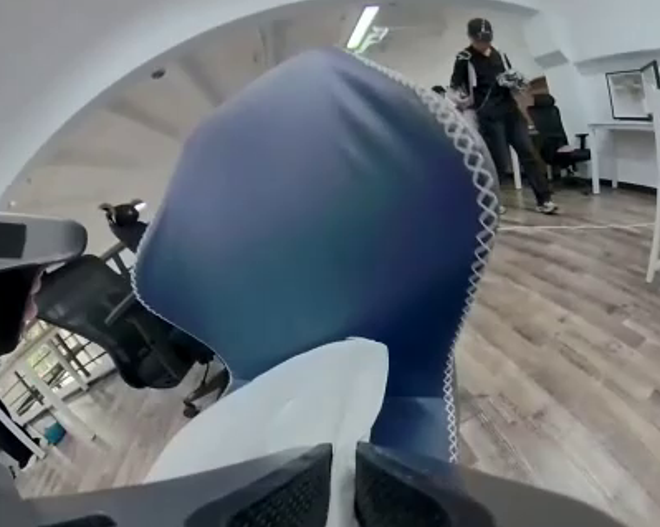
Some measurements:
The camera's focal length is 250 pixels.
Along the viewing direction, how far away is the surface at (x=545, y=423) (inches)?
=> 16.1 inches
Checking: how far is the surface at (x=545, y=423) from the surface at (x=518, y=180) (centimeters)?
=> 318.2 centimeters
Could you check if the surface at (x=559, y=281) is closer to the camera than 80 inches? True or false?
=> True
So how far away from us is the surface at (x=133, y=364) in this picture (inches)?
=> 26.3 inches
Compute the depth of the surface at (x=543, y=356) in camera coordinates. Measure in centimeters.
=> 59.4 centimeters
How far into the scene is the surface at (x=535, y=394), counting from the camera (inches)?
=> 19.5 inches
